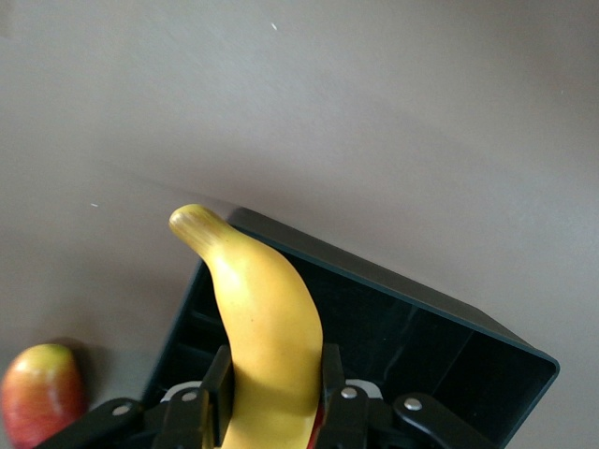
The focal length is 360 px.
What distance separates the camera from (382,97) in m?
0.33

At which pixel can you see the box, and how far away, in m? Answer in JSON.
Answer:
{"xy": [413, 328], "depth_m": 0.407}

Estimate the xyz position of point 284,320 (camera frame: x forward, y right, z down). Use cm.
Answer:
(14.1, -0.7, 3.6)

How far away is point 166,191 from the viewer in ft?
1.11

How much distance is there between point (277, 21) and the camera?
304mm

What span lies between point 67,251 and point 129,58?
0.19 meters

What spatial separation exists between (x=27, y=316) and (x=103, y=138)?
0.20m

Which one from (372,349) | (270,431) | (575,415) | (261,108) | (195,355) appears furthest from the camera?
(575,415)

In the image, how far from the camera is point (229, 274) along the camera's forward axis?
151 mm

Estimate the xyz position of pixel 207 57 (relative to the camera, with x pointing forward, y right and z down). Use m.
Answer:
(0.307, -0.081, -0.146)

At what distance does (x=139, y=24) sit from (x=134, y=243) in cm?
19.2

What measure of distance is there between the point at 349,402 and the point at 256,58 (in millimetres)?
288

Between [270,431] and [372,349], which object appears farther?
[372,349]

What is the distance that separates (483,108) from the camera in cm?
34.3

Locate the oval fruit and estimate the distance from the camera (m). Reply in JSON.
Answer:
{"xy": [37, 394], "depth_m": 0.334}

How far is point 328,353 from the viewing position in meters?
0.15

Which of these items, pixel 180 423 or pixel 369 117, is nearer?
pixel 180 423

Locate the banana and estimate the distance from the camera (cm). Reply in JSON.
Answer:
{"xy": [264, 328], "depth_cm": 13.8}

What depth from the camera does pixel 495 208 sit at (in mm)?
376

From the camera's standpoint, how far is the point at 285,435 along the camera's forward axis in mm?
135
